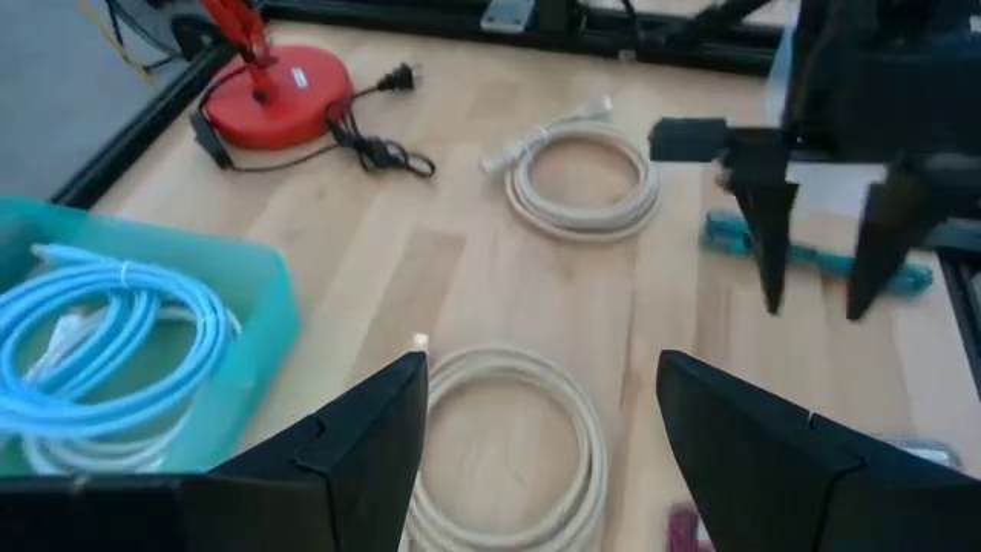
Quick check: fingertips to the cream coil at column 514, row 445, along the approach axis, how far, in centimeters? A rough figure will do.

Approx. 17 centimeters.

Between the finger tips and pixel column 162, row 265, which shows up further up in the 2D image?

Pixel column 162, row 265.

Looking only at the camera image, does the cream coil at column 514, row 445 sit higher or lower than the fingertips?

Lower.

